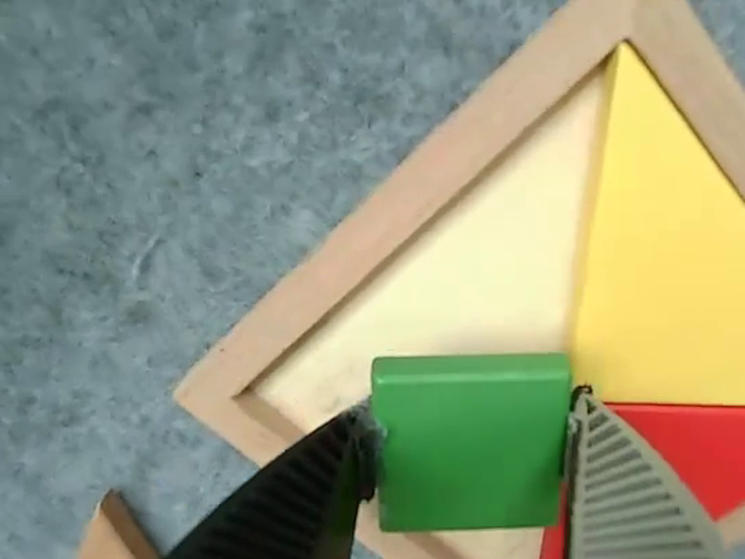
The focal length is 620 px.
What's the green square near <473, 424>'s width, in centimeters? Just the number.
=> 3.5
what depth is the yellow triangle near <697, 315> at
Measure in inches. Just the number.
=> 4.8
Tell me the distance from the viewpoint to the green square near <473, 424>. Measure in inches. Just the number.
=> 4.6
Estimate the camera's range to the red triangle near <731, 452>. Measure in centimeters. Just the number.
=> 13.6
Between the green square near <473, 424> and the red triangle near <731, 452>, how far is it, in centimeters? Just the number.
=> 6.2
